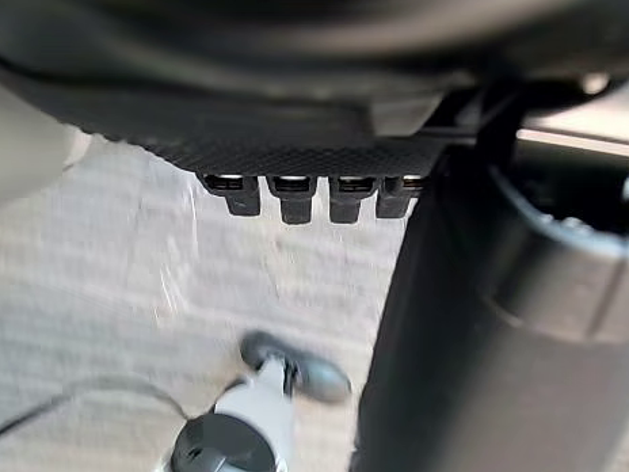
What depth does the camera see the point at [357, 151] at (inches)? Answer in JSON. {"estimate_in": 3.0}
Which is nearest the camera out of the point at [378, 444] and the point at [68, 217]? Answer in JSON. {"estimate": "point at [378, 444]"}
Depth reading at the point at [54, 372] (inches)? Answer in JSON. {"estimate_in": 23.4}
